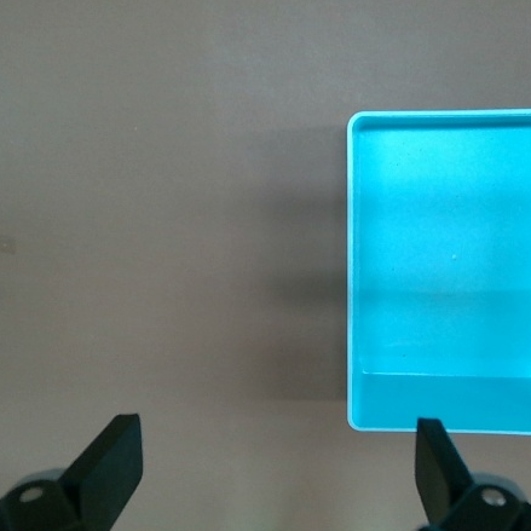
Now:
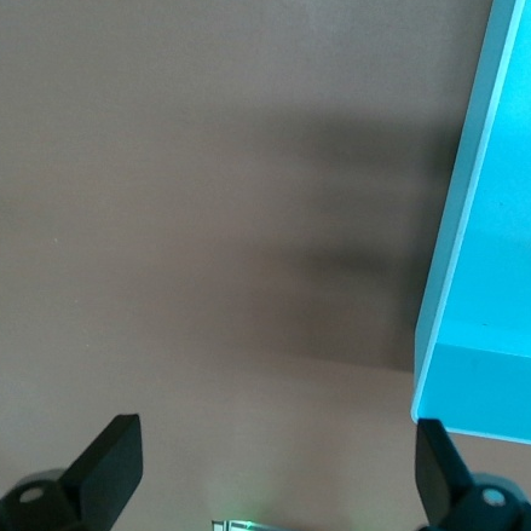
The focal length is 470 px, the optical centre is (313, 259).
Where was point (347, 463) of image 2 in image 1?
[329, 485]
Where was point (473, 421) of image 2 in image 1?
[392, 421]
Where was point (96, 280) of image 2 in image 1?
[122, 362]
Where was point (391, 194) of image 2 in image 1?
[319, 273]
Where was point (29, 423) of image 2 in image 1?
hidden
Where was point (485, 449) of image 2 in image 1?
hidden
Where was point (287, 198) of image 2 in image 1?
[250, 286]
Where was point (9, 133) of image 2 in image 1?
[58, 267]
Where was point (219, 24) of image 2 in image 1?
[191, 183]
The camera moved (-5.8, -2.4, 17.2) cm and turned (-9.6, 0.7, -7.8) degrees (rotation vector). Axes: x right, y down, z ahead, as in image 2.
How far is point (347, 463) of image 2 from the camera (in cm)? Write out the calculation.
Match in image 1: (329, 485)
Lens distortion: small
With the camera's turn undone = (329, 485) rotated by (9.6, -0.7, 7.8) degrees = (299, 394)
Parallax in y = 394 - 463 = -69 px
Pixels from centre = 394 - 259 = 135 px
Depth = (focal length * move down - pixels from centre * move ahead) / parallax = (470 * (-2.4) - 135 * 17.2) / (-69) = (-1128 - 2322) / (-69) = -3450 / (-69) = 50.0 cm
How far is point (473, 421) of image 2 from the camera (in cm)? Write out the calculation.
Match in image 1: (392, 421)
Lens distortion: small
With the camera's turn undone = (392, 421) rotated by (9.6, -0.7, 7.8) degrees = (366, 345)
Parallax in x = 366 - 473 = -107 px
Pixels from centre = 366 - 313 = 53 px
Depth = (focal length * move right - pixels from centre * move ahead) / parallax = (470 * (-5.8) - 53 * 17.2) / (-107) = (-2726 - 911.6) / (-107) = -3637.6 / (-107) = 34.0 cm
